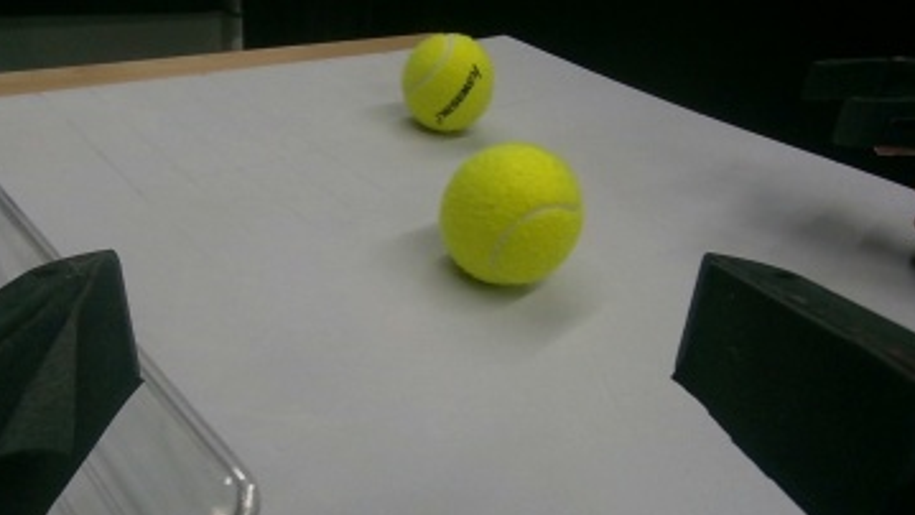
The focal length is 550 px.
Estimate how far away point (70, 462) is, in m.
0.071
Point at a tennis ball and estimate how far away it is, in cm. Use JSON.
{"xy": [511, 210], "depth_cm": 23.6}
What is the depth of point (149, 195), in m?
0.291
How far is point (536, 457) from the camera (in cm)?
19.4
